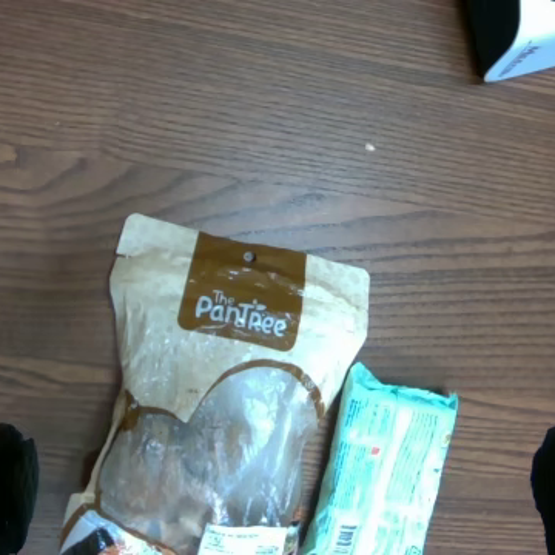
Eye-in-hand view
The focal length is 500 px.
Would a hand coming straight in from the right edge of the frame pass the teal packet at (387, 463)'s horizontal position before reaching the brown Pan Tree pouch's?
Options: yes | no
Answer: yes
Panning a tight window horizontally from the teal packet at (387, 463) toward the brown Pan Tree pouch: is that a pan to the left or right?
Options: right | left
Answer: left
